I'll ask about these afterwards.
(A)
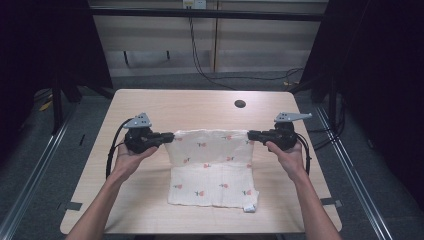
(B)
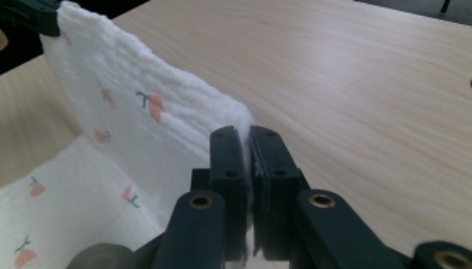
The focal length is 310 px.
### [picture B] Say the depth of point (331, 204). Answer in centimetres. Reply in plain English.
7.0 centimeters.

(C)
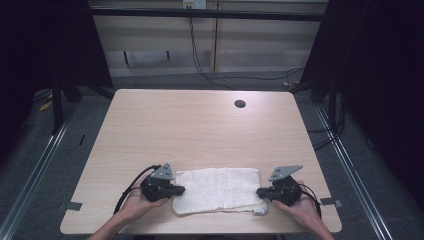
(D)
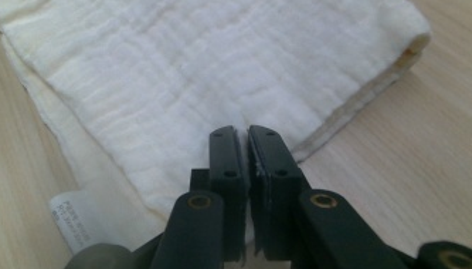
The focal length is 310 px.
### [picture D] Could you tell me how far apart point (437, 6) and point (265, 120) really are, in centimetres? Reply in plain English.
They're about 9.8 centimeters apart.

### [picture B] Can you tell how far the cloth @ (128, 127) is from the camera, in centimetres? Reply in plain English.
Maybe 21.3 centimeters.

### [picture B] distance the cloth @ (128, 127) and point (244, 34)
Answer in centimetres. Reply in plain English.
It comes to 26.8 centimeters.

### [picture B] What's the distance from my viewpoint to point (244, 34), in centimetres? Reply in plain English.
It's 42.9 centimeters away.

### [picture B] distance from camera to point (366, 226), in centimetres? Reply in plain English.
6.2 centimeters.

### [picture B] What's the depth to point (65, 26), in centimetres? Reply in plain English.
Looks like 23.1 centimeters.

